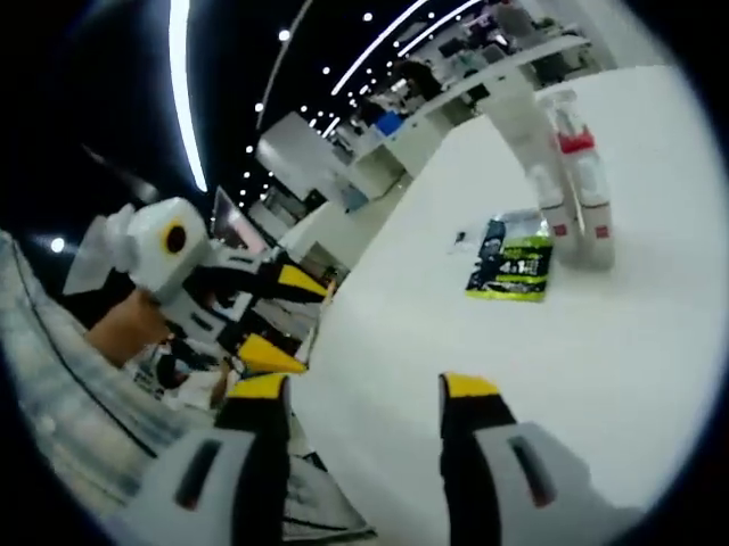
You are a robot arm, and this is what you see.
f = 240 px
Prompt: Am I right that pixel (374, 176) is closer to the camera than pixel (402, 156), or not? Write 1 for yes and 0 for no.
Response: 0

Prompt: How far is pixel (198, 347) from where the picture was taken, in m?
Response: 0.13

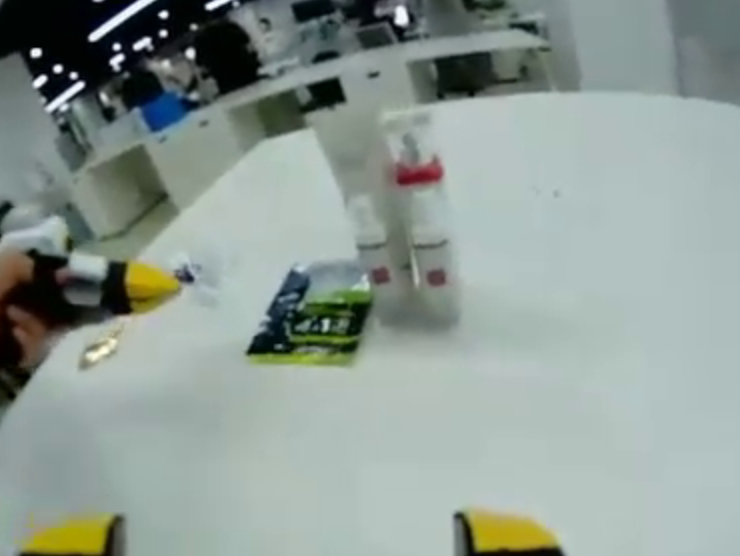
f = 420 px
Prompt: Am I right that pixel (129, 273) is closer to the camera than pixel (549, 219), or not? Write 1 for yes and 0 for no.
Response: 1

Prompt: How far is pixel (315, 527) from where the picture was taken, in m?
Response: 0.24

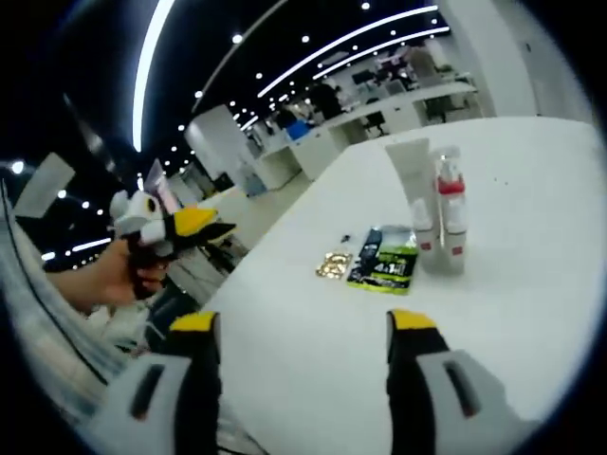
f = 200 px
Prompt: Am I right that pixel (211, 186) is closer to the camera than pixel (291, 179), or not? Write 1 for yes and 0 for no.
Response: 0

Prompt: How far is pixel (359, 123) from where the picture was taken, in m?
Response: 2.87

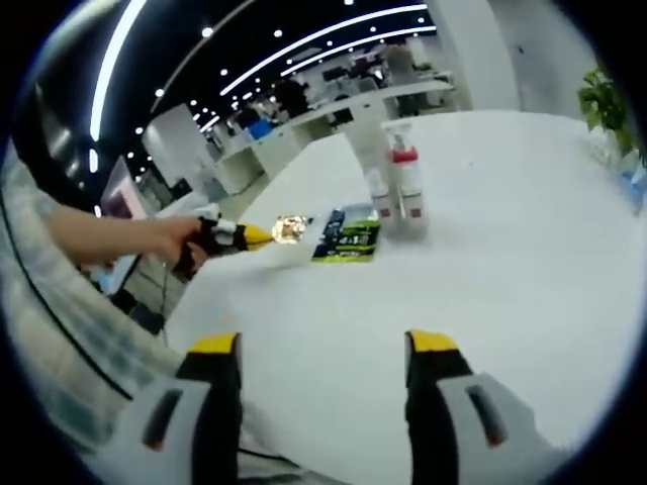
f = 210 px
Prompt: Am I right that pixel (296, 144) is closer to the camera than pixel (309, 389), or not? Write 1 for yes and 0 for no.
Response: 0

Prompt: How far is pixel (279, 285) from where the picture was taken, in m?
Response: 0.37

